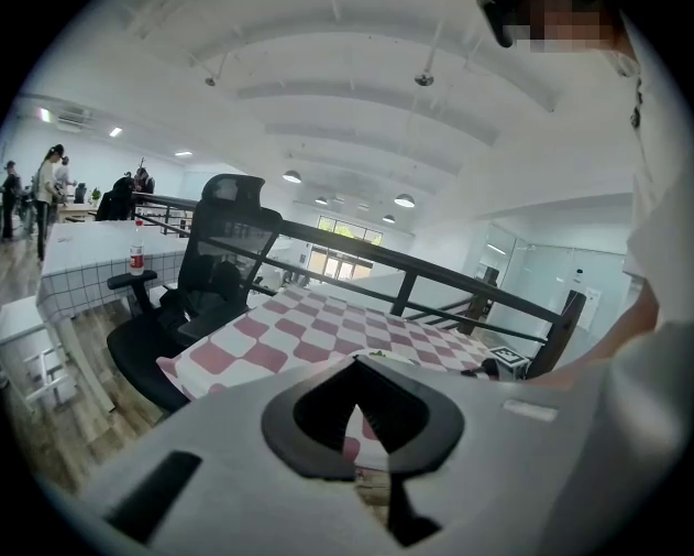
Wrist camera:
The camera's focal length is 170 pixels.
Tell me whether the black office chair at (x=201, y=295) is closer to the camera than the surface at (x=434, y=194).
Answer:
Yes
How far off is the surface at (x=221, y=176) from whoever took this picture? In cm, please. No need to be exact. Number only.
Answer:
62
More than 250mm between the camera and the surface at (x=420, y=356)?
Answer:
Yes
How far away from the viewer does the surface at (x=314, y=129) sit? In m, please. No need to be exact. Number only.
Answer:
3.25
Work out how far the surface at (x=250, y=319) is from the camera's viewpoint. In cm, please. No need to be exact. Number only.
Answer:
43
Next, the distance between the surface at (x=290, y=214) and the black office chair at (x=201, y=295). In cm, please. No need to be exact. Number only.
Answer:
653
